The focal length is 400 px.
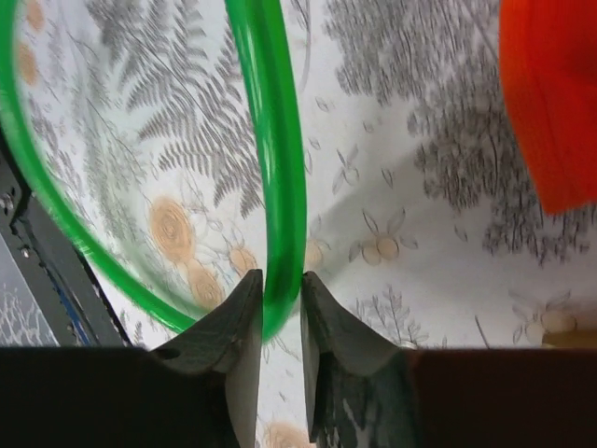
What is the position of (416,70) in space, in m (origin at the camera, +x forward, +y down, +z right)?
(0.136, -0.051, 0.039)

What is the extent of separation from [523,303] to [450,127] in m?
0.064

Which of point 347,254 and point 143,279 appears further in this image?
point 143,279

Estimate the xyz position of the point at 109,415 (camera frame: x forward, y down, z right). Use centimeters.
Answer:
(3.3, 1.6, -1.6)

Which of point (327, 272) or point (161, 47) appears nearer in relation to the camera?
point (327, 272)

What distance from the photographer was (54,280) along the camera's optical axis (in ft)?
1.144

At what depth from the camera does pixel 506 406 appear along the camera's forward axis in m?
0.032

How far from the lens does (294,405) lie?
0.706 feet

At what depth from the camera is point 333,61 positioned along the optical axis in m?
0.151

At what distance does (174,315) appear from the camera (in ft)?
0.807

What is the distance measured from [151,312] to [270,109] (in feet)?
0.615

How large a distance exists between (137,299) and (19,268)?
0.213m

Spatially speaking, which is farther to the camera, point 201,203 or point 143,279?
point 143,279

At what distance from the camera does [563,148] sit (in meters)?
0.099

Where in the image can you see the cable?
(273, 140)

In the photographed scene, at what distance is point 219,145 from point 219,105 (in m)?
0.018

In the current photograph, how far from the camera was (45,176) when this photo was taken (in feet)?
0.961

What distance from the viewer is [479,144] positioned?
0.131 meters
